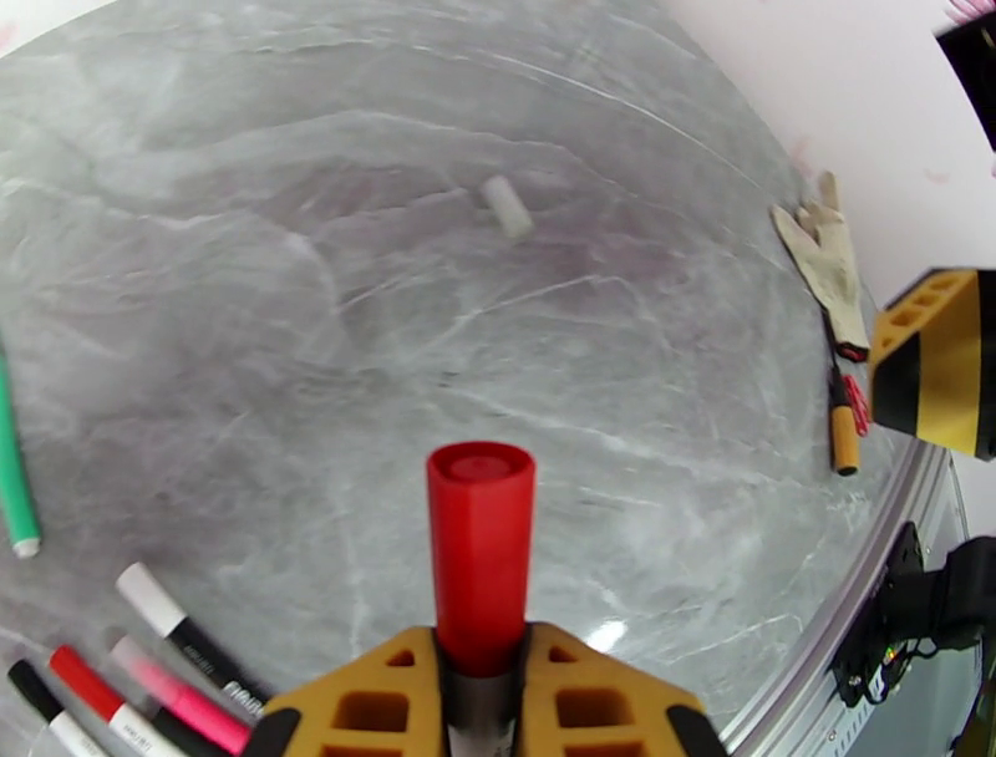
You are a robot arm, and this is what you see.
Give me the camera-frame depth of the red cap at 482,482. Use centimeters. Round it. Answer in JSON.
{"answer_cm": 7}
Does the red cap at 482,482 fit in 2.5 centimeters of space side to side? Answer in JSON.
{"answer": true}
